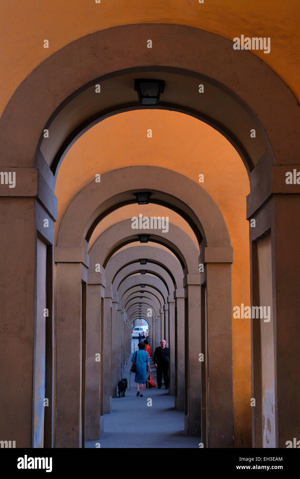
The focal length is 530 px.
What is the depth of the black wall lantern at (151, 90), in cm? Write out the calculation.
Edge pixels: (134, 89), (164, 89)
Actual span ≈ 28.5 cm
Apparent span = 164 - 134 = 30 px
Depth = focal length × actual span / apparent span = 530 × 28.5 / 30 = 503.5 cm
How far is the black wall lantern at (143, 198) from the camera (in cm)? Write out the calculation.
Edge pixels: (133, 193), (151, 193)
Actual span ≈ 30.9 cm
Apparent span = 151 - 133 = 18 px
Depth = focal length × actual span / apparent span = 530 × 30.9 / 18 = 909.8 cm
